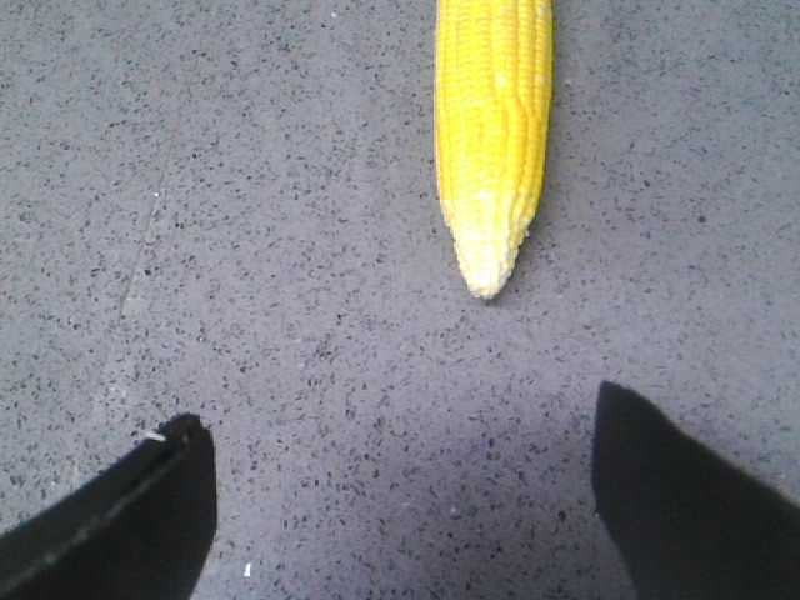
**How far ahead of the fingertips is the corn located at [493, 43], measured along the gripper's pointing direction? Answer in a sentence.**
Counting only the direction the gripper points, the corn is ahead of the jaw tips by 16.9 cm.

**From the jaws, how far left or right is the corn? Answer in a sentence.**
Seen from the wrist camera, the corn is offset from the fingertips by 3.5 cm right.

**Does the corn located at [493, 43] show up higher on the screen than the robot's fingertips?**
Yes.

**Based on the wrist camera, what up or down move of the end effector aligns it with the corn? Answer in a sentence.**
On the wrist cam picture, the corn is away from where the fingers aim, vertically, by 7.5 cm up.

